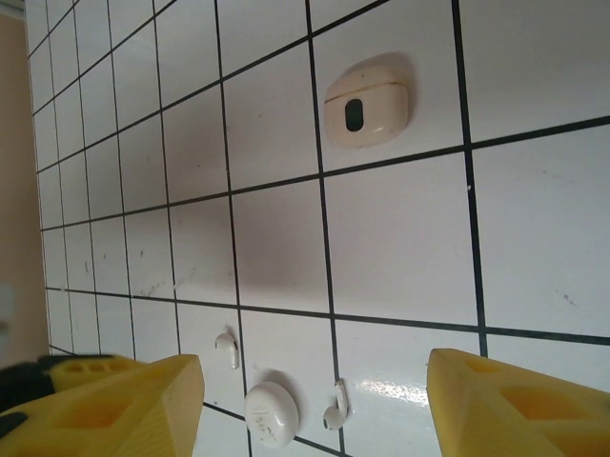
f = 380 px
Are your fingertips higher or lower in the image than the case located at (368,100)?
Lower
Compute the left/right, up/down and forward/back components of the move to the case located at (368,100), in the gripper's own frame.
Right: 3.4 centimetres, up: 4.4 centimetres, forward: 15.8 centimetres
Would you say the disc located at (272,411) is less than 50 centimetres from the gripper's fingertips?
Yes
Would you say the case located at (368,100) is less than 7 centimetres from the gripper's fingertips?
No
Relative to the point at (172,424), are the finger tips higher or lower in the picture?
Higher
